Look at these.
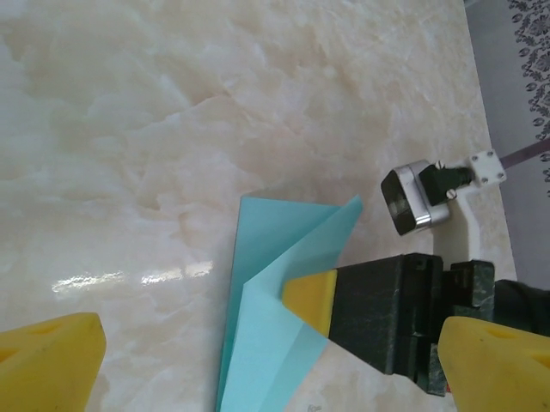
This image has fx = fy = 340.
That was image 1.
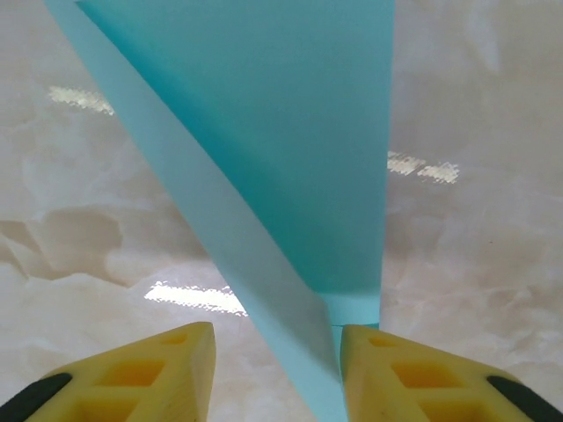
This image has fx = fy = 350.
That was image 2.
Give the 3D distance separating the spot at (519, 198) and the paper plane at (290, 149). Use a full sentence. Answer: Taking depth into account, the spot at (519, 198) and the paper plane at (290, 149) are 7.7 cm apart.
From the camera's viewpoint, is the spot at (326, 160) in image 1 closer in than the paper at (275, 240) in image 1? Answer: Nope
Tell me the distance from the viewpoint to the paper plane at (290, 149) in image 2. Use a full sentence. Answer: In camera coordinates, the paper plane at (290, 149) in image 2 has a depth of 10.6 cm.
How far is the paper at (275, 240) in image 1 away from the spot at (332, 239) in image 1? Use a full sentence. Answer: As the crow flies, the paper at (275, 240) in image 1 to the spot at (332, 239) in image 1 is 5.0 cm.
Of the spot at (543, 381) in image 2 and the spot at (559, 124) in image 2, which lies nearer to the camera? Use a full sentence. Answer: For the spot at (543, 381) in image 2 versus the spot at (559, 124) in image 2, closer to the camera is the spot at (559, 124) in image 2.
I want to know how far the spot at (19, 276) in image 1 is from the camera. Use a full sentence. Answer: By my estimate, the spot at (19, 276) in image 1 is 15.6 cm from the camera.
